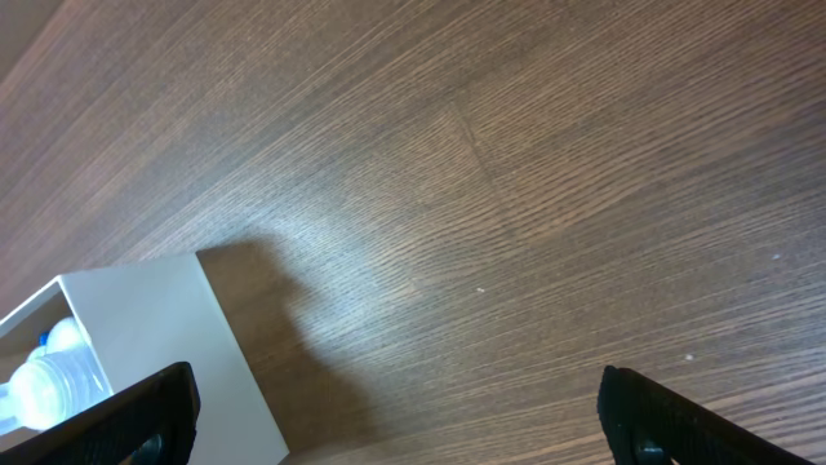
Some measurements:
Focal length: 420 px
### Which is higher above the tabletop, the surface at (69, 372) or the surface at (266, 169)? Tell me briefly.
The surface at (69, 372) is higher.

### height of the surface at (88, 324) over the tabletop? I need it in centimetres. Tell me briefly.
It's 9.9 cm up.

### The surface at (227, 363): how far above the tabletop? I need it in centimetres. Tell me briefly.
Its height is 1.7 cm.

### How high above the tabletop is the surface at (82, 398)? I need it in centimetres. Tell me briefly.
Its height is 10.9 cm.

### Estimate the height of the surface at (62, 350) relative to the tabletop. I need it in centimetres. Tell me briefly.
Its height is 10.6 cm.

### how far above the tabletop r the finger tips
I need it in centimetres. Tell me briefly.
The drop is 17.9 cm.

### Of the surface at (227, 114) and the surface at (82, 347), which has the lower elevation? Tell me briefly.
It's the surface at (227, 114).

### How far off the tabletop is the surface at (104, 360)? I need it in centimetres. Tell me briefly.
It's 9.9 cm up.

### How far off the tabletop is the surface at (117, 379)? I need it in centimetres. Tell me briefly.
Its height is 9.6 cm.

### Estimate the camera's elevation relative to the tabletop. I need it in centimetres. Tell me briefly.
The camera is at 26.4 cm.

